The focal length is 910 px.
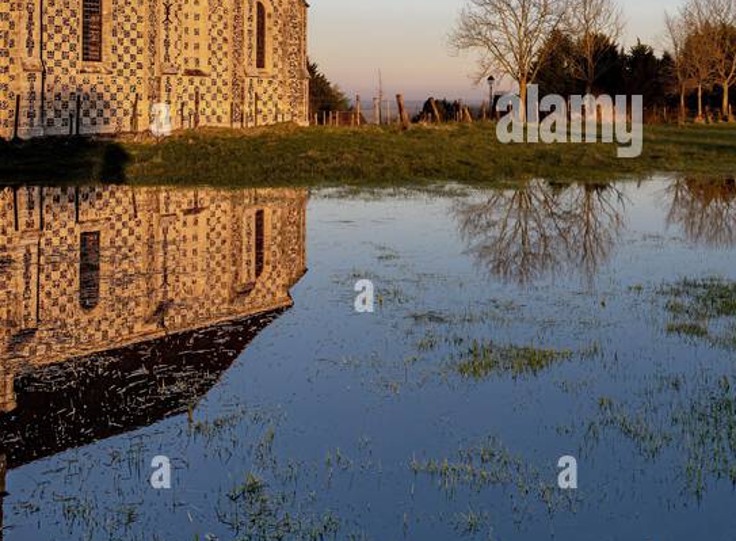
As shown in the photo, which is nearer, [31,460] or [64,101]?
[31,460]

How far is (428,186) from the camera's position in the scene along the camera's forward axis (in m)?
32.4

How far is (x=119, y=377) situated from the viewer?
10.7 metres

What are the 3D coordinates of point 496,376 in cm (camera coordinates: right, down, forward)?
(145, 117, 1016)

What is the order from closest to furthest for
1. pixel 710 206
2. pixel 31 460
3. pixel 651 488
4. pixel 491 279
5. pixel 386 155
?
pixel 651 488, pixel 31 460, pixel 491 279, pixel 710 206, pixel 386 155

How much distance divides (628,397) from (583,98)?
65.3 m

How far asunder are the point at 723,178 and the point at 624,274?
20333mm

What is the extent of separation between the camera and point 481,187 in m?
31.6

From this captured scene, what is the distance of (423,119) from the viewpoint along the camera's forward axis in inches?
2259

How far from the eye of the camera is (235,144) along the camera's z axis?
3764 centimetres

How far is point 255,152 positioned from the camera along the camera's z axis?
36.4 meters

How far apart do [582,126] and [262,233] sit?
46.3 m

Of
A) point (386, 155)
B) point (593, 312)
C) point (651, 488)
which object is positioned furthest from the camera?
point (386, 155)

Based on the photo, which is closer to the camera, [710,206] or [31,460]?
[31,460]

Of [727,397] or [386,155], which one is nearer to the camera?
[727,397]

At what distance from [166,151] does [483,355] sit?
27823mm

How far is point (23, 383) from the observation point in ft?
34.8

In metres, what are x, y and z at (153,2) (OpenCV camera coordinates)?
(-9.54, -12.43, 44.10)

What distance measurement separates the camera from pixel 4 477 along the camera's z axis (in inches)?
317

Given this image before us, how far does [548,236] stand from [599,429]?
12.3 metres

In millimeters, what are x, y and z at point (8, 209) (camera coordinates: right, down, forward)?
(-8793, -1661, 25614)

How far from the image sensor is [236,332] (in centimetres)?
1255

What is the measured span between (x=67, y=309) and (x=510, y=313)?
6114 mm
